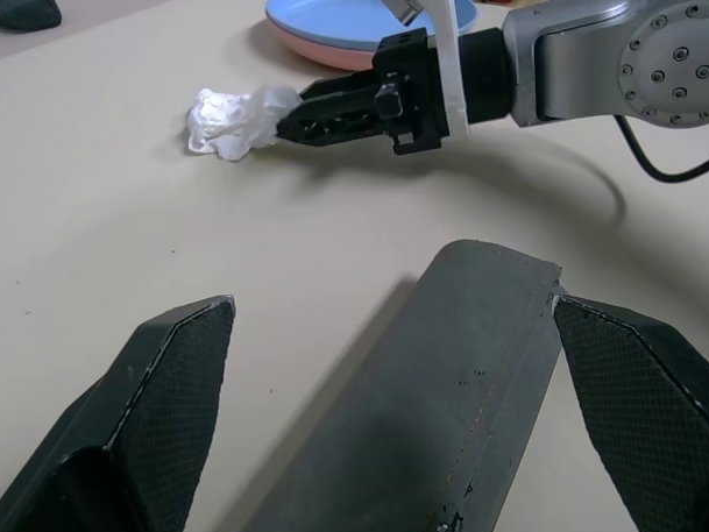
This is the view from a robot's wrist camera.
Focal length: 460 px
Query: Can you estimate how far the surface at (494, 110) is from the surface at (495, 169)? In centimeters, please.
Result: around 5.0 cm
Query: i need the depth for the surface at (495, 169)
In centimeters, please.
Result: around 30.0 cm
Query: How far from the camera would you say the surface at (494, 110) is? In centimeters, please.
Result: around 25.8 cm
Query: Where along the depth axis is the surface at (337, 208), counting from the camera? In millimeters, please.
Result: around 262 mm
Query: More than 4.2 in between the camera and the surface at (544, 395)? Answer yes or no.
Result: yes
